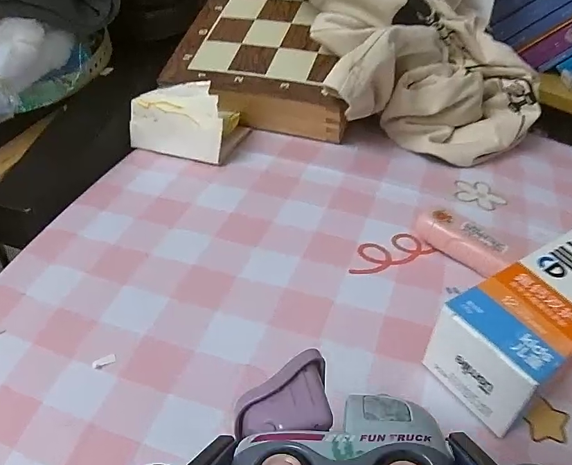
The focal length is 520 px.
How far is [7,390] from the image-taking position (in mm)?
206

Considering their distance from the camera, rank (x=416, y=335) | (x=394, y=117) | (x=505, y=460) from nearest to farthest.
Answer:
(x=505, y=460)
(x=416, y=335)
(x=394, y=117)

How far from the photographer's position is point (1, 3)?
30.3 centimetres

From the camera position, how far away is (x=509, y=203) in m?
0.347

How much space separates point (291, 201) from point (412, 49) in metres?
0.149

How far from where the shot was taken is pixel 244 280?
0.881 feet

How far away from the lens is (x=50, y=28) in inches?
13.44

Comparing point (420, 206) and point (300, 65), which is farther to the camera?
point (300, 65)

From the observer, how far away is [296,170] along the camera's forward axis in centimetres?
36.0

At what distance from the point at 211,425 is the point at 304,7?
33.9 cm

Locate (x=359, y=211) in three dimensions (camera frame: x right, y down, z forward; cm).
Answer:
(4.6, -1.4, 32.4)

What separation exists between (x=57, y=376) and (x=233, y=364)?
8.3 centimetres

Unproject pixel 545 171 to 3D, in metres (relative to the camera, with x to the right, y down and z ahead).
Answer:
(0.213, -0.058, 0.393)

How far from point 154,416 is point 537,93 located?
1.338 ft

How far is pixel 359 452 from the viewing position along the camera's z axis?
0.110 m

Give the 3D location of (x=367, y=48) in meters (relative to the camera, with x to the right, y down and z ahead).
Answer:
(0.050, -0.122, 0.325)

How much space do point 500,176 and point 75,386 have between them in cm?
32.8

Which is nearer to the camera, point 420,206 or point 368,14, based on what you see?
point 420,206

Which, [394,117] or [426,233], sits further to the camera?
[394,117]

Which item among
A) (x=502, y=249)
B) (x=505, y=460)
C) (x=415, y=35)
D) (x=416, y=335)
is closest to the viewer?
(x=505, y=460)

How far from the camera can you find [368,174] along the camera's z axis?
36.0cm

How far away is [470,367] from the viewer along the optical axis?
0.649 feet

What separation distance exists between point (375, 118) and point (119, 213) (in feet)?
0.770
